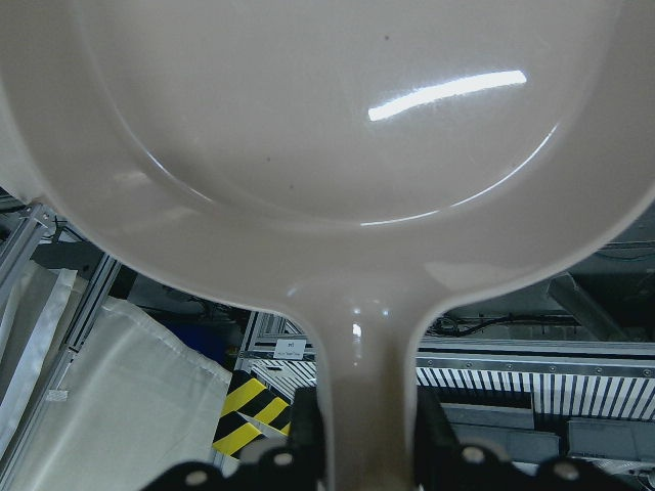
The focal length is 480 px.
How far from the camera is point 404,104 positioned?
0.198 m

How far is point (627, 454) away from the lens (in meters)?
0.980

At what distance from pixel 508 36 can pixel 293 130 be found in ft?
0.310

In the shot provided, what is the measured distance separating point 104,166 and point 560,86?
18.4 centimetres

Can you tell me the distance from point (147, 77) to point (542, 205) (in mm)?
165

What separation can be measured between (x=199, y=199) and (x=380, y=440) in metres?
0.123

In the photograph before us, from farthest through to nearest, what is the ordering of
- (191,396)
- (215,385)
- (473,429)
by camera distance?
1. (215,385)
2. (191,396)
3. (473,429)

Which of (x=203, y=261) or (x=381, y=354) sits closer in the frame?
(x=381, y=354)

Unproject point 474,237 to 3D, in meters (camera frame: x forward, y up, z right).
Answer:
(0.183, 0.003, 0.056)

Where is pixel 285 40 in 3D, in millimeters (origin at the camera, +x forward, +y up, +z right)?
(191, 82, -18)

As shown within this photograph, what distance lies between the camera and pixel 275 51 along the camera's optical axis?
19.2 cm

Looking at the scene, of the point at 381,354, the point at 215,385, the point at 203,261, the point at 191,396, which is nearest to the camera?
the point at 381,354

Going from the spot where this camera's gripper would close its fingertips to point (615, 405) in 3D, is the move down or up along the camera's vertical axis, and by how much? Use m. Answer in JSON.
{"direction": "down", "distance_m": 0.266}

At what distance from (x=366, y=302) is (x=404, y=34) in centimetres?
10.9

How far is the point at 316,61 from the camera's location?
7.62 inches

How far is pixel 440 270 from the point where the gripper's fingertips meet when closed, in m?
0.057

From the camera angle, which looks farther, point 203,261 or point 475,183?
point 475,183

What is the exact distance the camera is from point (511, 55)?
193mm

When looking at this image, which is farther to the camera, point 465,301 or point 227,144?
point 227,144

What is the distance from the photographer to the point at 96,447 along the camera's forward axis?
1.443m

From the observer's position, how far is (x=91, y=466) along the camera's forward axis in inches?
55.94

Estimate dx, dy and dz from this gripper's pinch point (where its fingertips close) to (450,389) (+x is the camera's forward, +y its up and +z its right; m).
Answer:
(0.886, -0.258, 0.254)

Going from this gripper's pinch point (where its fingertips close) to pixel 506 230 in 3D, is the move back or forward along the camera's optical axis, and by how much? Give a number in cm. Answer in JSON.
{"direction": "forward", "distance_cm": 2.0}

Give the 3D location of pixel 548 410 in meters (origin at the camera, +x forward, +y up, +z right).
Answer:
(1.045, -0.364, 0.480)

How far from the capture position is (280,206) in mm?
207

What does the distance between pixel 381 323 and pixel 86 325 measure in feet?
4.913

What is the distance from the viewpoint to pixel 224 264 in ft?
0.584
